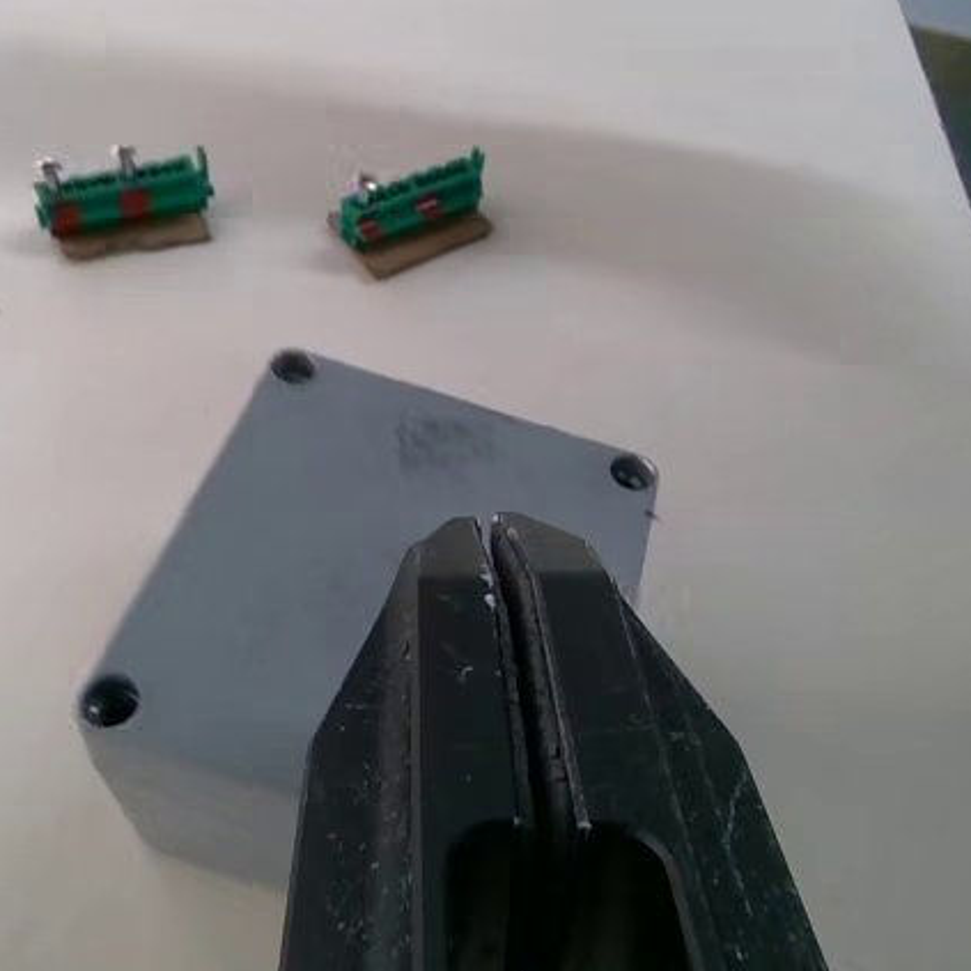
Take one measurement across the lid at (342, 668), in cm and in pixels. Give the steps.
True size ≈ 8.5 cm
Edges: (224, 873), (491, 412)
Apparent size = √((491 − 224)² + (873 − 412)²) = 533 px
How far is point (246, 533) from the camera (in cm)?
13.0
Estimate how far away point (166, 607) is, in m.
0.122
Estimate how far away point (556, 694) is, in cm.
6.4
